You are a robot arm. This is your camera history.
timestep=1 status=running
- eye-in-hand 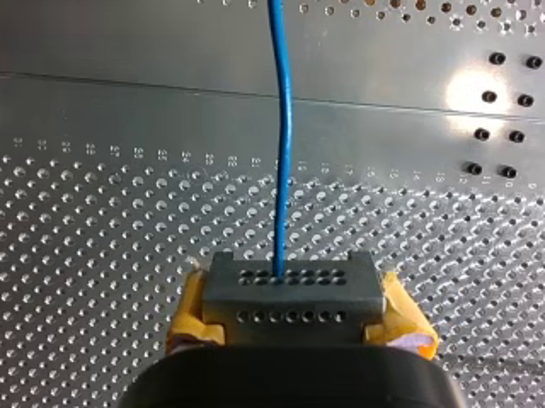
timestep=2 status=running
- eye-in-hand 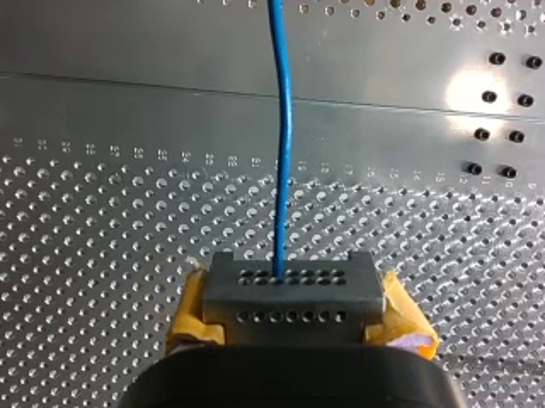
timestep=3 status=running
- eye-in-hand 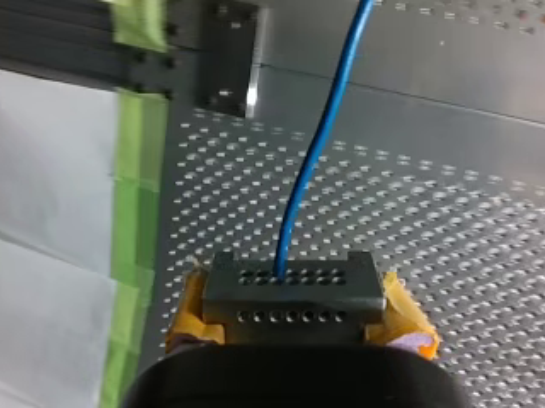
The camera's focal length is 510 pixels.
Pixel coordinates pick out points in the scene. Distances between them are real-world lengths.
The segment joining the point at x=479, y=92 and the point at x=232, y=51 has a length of 8.6 inches.
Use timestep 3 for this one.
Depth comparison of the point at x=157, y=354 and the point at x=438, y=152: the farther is the point at x=157, y=354.
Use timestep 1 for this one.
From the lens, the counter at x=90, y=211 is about 17.9 inches away.
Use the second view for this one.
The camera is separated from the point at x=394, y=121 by 16.9 inches.
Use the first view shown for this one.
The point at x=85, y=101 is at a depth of 16.9 inches.
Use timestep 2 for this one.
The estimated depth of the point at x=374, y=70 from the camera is 16.4 inches.
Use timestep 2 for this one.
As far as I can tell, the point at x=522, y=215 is 17.7 inches from the camera.
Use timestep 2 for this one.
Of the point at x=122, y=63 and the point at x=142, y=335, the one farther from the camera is the point at x=142, y=335.
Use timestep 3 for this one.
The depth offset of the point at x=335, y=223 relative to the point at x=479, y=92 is 2.6 inches.
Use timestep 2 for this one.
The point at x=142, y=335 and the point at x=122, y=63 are 9.8 inches apart.
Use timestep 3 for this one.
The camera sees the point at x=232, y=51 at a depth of 18.6 inches.
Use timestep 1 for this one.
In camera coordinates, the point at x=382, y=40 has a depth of 16.2 inches.
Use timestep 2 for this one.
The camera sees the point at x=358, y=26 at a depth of 16.1 inches.
